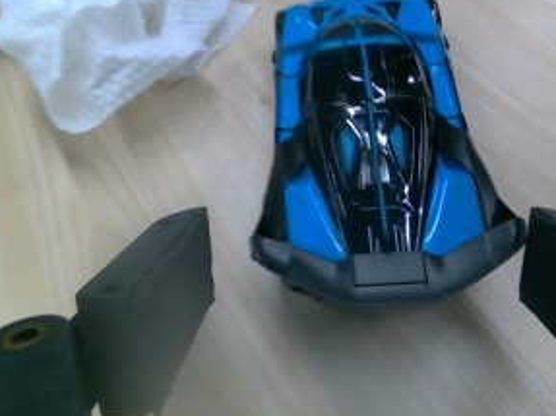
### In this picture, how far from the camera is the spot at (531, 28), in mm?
178 mm or so.

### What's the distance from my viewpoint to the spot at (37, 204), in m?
Its depth is about 0.173 m.

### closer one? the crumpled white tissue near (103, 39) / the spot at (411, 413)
The spot at (411, 413), by the look of it.

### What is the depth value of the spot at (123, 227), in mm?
159 mm or so.

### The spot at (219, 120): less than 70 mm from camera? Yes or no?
no

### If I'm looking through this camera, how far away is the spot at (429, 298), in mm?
Maybe 93 mm.

